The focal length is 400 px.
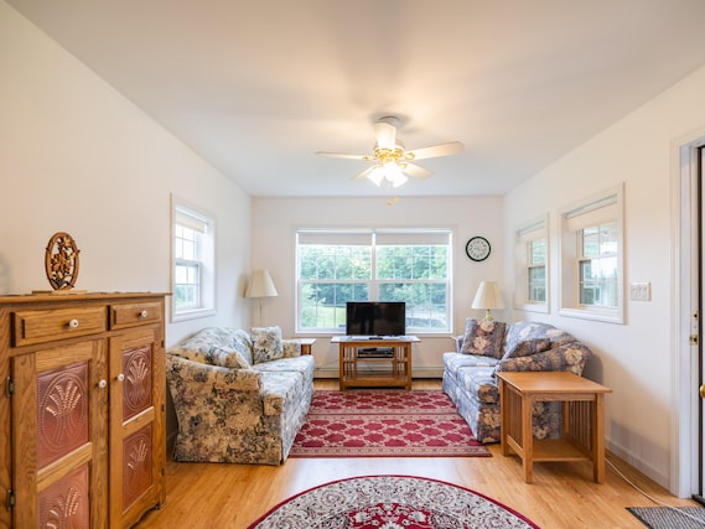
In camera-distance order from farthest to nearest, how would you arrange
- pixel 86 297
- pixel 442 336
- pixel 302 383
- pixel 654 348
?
pixel 442 336
pixel 302 383
pixel 654 348
pixel 86 297

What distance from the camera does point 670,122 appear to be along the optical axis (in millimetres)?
2459

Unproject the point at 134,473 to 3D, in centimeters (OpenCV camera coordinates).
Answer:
(-111, 107, 210)

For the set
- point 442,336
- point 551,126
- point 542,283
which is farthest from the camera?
point 442,336

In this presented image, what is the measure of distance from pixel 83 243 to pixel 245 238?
311 cm

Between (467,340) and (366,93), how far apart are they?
3211 millimetres

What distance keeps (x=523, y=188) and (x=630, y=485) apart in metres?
3.32

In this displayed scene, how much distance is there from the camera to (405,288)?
579cm

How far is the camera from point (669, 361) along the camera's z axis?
2.45 metres

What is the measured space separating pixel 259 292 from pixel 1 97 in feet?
11.7

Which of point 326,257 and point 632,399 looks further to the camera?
point 326,257

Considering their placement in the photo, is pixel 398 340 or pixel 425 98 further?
pixel 398 340

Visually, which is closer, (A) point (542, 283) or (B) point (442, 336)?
(A) point (542, 283)

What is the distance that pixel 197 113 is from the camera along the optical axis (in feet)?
9.58

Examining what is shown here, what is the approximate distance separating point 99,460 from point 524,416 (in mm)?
2406

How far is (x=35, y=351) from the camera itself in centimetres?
148

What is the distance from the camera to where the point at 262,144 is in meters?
3.55

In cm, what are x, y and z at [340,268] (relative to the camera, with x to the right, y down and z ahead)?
(-17, 5, 583)

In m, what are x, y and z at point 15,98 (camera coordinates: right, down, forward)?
(-1.51, -0.75, 1.86)

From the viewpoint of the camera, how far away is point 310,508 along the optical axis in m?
2.34

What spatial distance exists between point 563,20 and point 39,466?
2832 mm

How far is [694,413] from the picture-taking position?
7.74 ft

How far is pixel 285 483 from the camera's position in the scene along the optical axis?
2656mm
